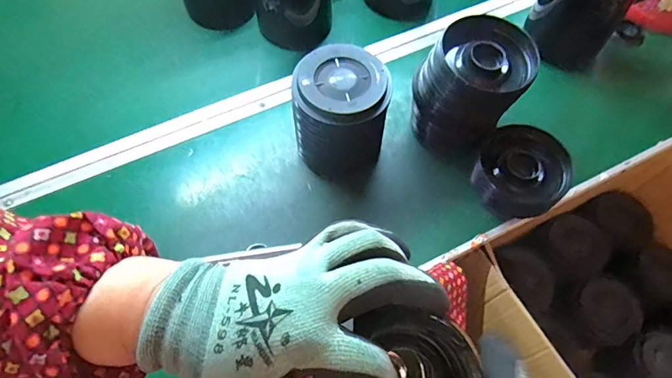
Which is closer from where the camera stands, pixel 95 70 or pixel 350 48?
pixel 350 48

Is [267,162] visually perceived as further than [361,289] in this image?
Yes

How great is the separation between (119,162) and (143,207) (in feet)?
0.29

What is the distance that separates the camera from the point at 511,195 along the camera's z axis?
581 millimetres

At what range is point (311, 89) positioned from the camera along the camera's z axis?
1.686 ft

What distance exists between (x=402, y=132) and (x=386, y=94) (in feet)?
0.49

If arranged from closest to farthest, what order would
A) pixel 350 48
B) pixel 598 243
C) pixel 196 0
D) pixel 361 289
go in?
1. pixel 361 289
2. pixel 350 48
3. pixel 196 0
4. pixel 598 243

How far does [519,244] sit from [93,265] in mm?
801

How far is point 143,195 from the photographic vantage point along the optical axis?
60.5 cm

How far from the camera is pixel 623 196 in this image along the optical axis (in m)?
0.87

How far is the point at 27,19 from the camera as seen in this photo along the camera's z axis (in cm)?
79.6

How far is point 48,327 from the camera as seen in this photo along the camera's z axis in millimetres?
216

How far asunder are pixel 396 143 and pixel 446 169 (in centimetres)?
8.5

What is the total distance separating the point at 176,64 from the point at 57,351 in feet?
2.06

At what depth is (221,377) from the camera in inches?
8.33

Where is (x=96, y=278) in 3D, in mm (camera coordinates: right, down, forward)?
(-134, 50, 237)

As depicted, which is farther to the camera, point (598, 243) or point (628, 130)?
point (598, 243)

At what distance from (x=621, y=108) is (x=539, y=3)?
0.21 metres

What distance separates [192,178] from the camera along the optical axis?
61.7cm

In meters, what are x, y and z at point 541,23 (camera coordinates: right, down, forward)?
(0.335, -0.270, 0.693)

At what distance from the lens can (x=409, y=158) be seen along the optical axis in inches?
25.47

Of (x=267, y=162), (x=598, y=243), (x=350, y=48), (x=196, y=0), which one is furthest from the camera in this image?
(x=598, y=243)

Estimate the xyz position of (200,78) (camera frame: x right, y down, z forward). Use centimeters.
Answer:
(-24.2, -19.7, 75.6)
